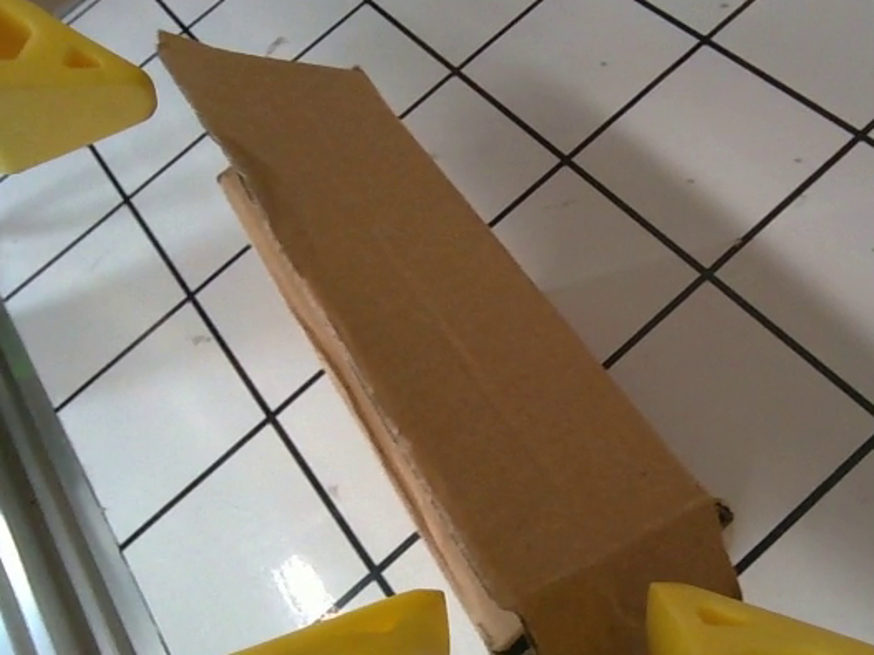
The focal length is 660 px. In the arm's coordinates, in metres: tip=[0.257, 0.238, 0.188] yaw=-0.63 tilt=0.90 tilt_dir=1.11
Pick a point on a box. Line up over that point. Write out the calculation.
Box: at (551, 504)
Going straight down, the gripper lands at: (550, 623)
Error right in the image ≈ 0.001 m
Error up in the image ≈ 0.018 m
Image right, in the arm's axes = (cos(yaw), sin(yaw)) = (cos(-0.63), sin(-0.63)) = (0.808, -0.589)
Image up, in the arm's axes = (-sin(yaw), cos(yaw)) = (0.589, 0.808)
Move = error right × image right + error up × image up = 0.001 × (0.808, -0.589) + 0.018 × (0.589, 0.808) = (0.011, 0.014) m
New position = tip + move = (0.257, 0.238) + (0.011, 0.014) = (0.268, 0.252) m
Distance to move = √(0.011² + 0.014²) = 0.018 m
Lined up to begin with (within 0.02 m)? 0.018 < 0.02, so yes
